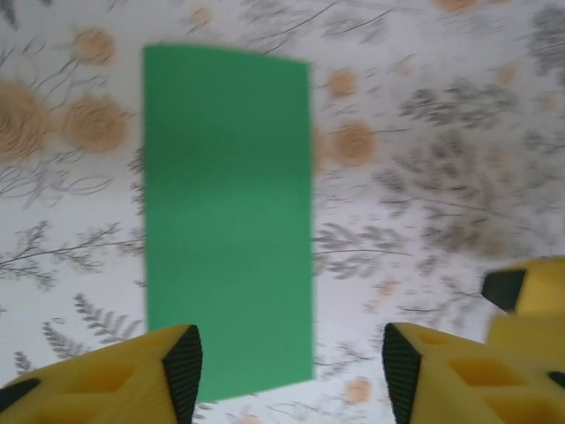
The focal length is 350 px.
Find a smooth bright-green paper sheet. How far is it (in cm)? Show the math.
Pixel: (228, 174)
Endpoints: (226, 51), (229, 397)
Size in pixels = √((229 − 226)² + (397 − 51)²) = 346 px
Real size ≈ 20.0 cm
Depth = focal length × real size / size in pixels = 350 × 20.0 / 346 = 20.2 cm
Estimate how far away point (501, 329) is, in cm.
12.7
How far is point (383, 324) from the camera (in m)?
0.231
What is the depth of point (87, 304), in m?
0.177
